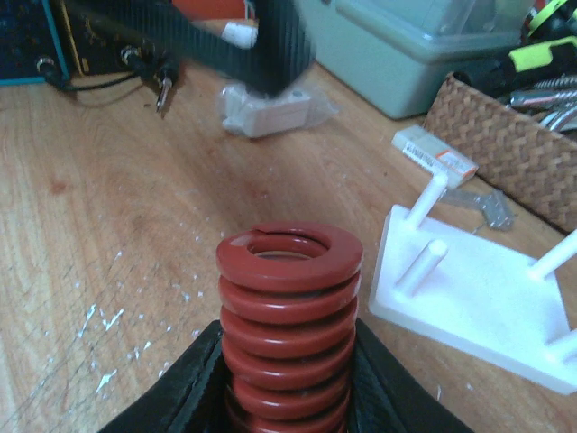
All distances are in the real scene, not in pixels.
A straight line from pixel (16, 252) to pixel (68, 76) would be 249 mm long.
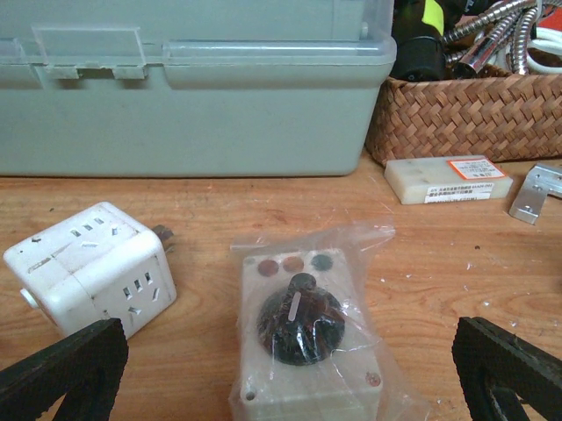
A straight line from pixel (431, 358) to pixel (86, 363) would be 169 mm long.
